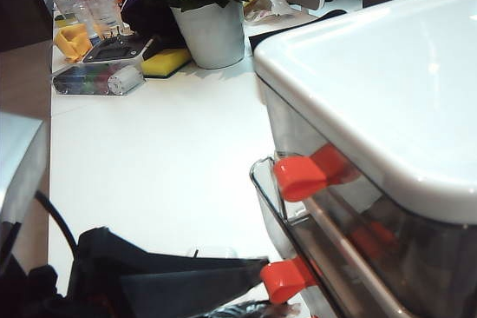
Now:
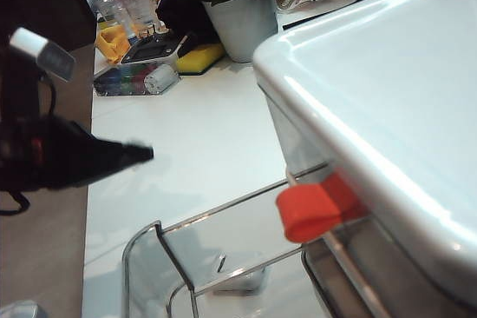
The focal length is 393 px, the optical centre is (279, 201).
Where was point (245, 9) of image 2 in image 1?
[213, 18]
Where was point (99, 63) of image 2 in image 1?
[57, 61]
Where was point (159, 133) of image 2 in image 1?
[122, 133]
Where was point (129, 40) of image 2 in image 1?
[91, 40]
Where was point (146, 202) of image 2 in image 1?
[111, 198]
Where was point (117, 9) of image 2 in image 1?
[78, 8]
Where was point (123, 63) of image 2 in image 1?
[85, 62]
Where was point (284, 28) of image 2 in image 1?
[250, 38]
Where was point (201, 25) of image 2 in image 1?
[167, 30]
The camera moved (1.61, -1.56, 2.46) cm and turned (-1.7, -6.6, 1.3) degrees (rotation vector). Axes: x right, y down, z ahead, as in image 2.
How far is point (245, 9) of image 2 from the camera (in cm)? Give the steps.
Same point in image 1: (213, 18)
Lens distortion: small
Without the rotation = (213, 18) rotated by (1.7, 6.6, -1.3) degrees = (254, 7)
Disparity in x = 254 - 245 = 9 px, too small to triangulate
Depth by eye ≈ 72.0 cm
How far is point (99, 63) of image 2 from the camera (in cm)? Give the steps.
Same point in image 1: (57, 61)
Lens distortion: small
Without the rotation = (57, 61) rotated by (1.7, 6.6, -1.3) degrees = (108, 60)
Disparity in x = 108 - 99 = 9 px, too small to triangulate
Depth by eye ≈ 103.1 cm
